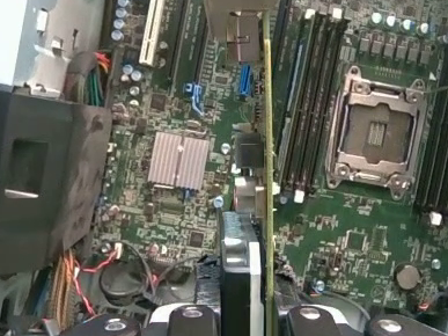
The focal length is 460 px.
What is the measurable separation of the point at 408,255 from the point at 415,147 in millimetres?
92

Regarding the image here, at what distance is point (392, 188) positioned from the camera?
1.256 feet

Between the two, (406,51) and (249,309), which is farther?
(406,51)

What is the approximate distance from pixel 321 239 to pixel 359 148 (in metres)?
0.082

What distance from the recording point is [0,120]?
22.6cm

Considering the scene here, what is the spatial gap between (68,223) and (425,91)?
0.297 metres

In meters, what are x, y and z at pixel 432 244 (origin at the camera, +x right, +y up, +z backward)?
(0.177, -0.064, -0.392)

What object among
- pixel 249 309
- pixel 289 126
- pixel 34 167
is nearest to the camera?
pixel 249 309

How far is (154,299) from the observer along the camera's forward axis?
34.2 cm

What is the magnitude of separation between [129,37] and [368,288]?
29.1cm

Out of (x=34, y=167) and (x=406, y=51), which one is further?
(x=406, y=51)

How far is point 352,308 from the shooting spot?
398 millimetres

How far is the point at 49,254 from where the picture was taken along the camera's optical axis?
274 mm

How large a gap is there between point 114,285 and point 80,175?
0.417 feet

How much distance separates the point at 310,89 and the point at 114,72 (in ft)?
0.521

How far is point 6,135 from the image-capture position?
0.228 m

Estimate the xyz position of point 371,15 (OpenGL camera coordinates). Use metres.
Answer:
(0.121, 0.125, -0.366)

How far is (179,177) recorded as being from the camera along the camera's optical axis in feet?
1.220

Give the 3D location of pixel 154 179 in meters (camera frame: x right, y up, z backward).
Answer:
(-0.056, -0.009, -0.370)

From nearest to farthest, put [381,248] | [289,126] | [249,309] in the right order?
[249,309]
[289,126]
[381,248]

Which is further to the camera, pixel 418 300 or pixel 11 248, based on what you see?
pixel 418 300

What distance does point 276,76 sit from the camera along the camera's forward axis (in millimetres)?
371

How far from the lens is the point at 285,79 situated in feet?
1.221
